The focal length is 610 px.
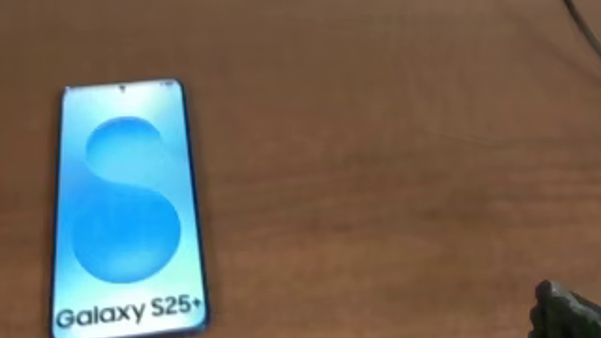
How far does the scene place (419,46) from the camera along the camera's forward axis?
1.405 feet

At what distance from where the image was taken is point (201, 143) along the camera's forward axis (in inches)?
14.12

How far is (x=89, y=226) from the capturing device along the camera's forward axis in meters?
0.310

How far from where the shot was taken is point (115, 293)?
293mm

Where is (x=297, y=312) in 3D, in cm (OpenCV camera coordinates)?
(-0.2, 7.0, 31.1)

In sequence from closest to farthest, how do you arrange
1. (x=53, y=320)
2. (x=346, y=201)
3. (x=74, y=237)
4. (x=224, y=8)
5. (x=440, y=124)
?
(x=53, y=320)
(x=74, y=237)
(x=346, y=201)
(x=440, y=124)
(x=224, y=8)

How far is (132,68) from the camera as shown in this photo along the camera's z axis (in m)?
0.384

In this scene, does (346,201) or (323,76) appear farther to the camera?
(323,76)

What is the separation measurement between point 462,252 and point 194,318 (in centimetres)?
14.8

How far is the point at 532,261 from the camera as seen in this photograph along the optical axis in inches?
13.58

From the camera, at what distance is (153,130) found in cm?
34.7

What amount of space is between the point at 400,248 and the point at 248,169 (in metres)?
0.094

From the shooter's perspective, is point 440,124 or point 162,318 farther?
point 440,124

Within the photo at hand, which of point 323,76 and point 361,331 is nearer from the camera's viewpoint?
point 361,331

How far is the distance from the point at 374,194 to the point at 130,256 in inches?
5.50

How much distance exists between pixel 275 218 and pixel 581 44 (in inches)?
10.65

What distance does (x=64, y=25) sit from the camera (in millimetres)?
398

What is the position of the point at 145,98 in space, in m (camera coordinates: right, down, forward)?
(-0.094, -0.042, 0.359)

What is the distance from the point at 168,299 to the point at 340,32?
22.5 cm

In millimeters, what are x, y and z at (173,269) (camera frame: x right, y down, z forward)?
(-63, 49, 303)

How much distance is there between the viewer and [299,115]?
38.0 cm

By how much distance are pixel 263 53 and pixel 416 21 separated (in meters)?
0.117

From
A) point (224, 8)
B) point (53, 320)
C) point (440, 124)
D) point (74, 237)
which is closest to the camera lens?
point (53, 320)
